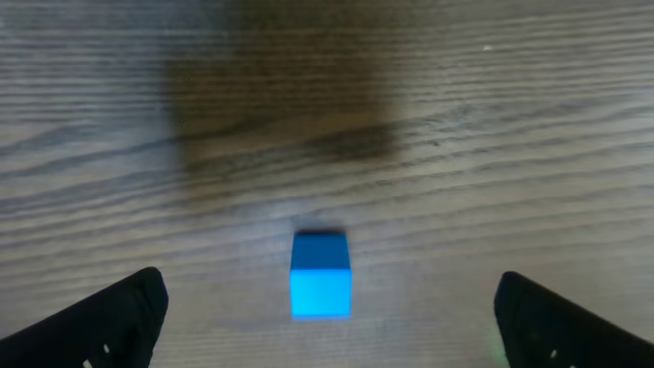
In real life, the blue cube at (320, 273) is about 3.8 cm long.
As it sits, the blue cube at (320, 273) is 2.6 cm tall.
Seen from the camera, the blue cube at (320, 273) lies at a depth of 13.9 cm.
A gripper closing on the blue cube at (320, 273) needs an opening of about 2.5 cm.
